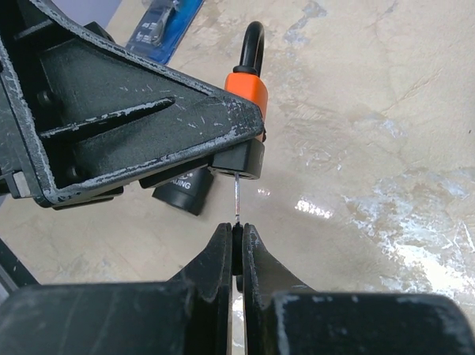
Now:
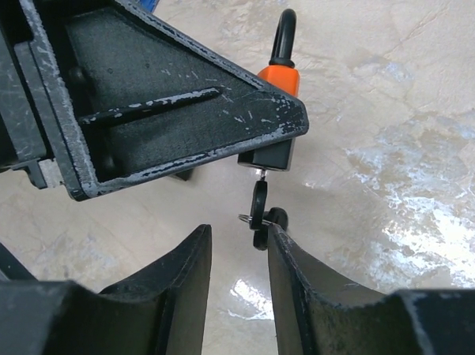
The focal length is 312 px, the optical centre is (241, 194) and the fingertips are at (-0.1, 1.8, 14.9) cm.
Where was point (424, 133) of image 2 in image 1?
[416, 187]
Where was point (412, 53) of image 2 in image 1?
[406, 112]
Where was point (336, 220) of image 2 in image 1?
[334, 262]
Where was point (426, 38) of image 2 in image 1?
[419, 99]
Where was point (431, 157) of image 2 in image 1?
[422, 209]
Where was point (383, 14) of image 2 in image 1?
[382, 75]
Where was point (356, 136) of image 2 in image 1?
[355, 185]
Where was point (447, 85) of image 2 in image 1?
[437, 144]
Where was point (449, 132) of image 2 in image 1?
[438, 188]
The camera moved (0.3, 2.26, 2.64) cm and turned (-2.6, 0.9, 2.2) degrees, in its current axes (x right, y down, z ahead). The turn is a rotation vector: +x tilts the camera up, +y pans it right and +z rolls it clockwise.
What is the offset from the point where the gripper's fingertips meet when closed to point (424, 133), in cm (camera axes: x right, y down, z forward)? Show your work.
Same point in image 1: (416, 187)
Lens distortion: small
With the camera's turn undone = (416, 187) rotated by (2.6, -0.9, -2.2) degrees = (409, 166)
Disparity in y = 166 - 133 = 33 px
Pixels from centre = 166 - 194 = -28 px
Depth = (focal length * move down - pixels from centre * move ahead) / disparity = (312 * 2.26 - (-28) * 2.64) / 33 = (705.12 - (-73.92)) / 33 = 779.04 / 33 = 23.6 cm
Right of the camera ≈ 14.1 cm
Down from the camera ≈ -4.6 cm
Offset = (right, down, depth) - fingertips = (14.1, -4.6, 23.6) - (-0.1, 1.8, 14.9) = (14.2, -6.4, 8.7) cm
Would closing now pinch that exact spot? no
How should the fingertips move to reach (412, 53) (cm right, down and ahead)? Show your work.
Same point in image 1: (406, 112)
Lens distortion: small
With the camera's turn undone = (406, 112) rotated by (2.6, -0.9, -2.2) degrees = (398, 91)
Disparity in y = 91 - 53 = 38 px
Pixels from centre = 91 - 194 = -103 px
Depth = (focal length * move down - pixels from centre * move ahead) / disparity = (312 * 2.26 - (-103) * 2.64) / 38 = (705.12 - (-271.92)) / 38 = 977.04 / 38 = 25.7 cm
Right of the camera ≈ 14.3 cm
Down from the camera ≈ -11.8 cm
Offset = (right, down, depth) - fingertips = (14.3, -11.8, 25.7) - (-0.1, 1.8, 14.9) = (14.4, -13.6, 10.8) cm
Would closing now pinch that exact spot? no
